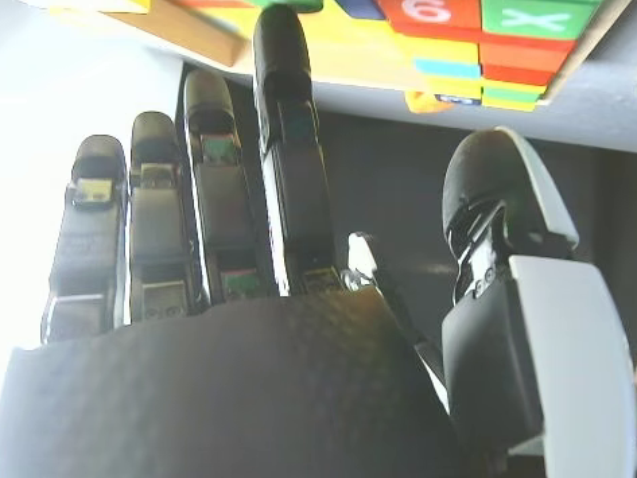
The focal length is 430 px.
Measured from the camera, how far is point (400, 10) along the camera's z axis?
12.7 cm

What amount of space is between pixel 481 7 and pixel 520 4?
12 mm

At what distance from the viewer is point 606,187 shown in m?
0.890

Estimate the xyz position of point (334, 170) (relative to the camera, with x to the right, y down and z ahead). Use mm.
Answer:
(30, -123, 783)

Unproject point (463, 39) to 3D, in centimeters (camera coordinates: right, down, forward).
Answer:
(4.9, -6.7, 14.4)

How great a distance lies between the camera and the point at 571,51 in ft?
0.474

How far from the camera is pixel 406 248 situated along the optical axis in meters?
0.804

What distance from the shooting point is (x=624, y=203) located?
35.02 inches

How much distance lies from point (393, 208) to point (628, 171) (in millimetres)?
530

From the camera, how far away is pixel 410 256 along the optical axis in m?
0.807

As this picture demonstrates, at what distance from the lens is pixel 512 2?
105 millimetres

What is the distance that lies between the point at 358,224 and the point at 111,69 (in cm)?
48.7

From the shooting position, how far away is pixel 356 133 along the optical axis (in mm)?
764

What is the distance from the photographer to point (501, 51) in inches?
5.86

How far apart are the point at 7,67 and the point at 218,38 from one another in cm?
19.0

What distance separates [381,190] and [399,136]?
3.87 inches

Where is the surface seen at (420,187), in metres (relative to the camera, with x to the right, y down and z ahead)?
(0.184, -0.092, 0.775)
